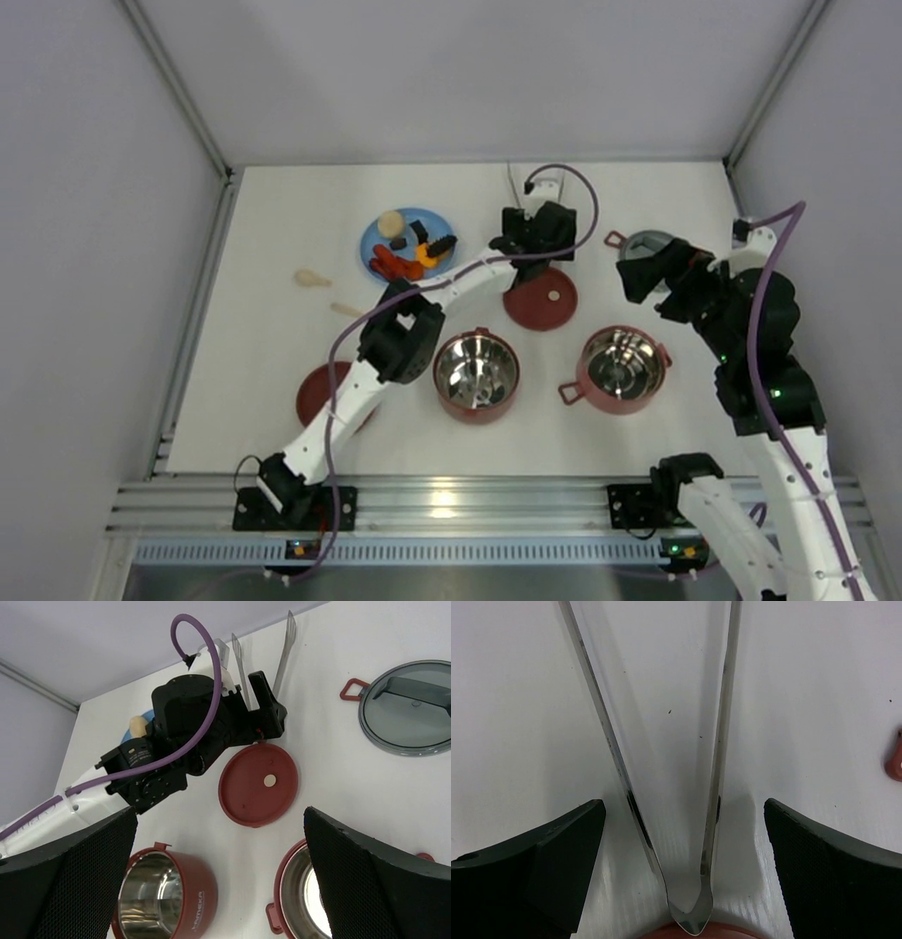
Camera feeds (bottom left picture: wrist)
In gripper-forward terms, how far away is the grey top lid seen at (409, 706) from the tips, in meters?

0.23

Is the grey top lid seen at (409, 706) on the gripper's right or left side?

right

